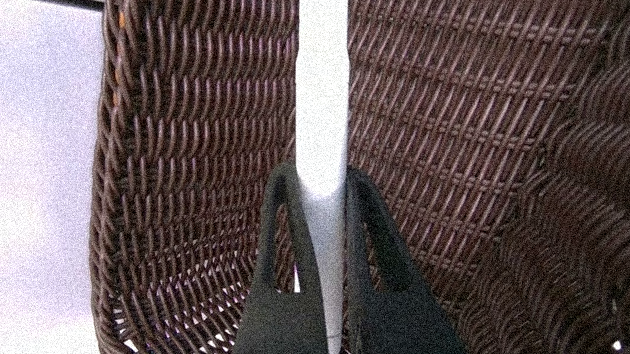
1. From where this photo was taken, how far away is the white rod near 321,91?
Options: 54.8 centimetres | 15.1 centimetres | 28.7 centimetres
15.1 centimetres
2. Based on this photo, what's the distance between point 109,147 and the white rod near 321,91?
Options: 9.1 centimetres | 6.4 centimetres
9.1 centimetres
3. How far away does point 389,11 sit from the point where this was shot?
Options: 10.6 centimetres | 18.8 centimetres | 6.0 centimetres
18.8 centimetres
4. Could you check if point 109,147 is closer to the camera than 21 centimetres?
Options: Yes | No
Yes
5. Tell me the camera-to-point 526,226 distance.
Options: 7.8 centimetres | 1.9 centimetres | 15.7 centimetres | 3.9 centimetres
15.7 centimetres
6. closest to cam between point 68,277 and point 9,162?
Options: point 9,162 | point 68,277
point 9,162
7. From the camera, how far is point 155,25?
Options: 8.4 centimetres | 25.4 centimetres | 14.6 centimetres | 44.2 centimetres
14.6 centimetres
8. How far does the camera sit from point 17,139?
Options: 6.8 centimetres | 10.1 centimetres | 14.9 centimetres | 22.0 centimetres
14.9 centimetres
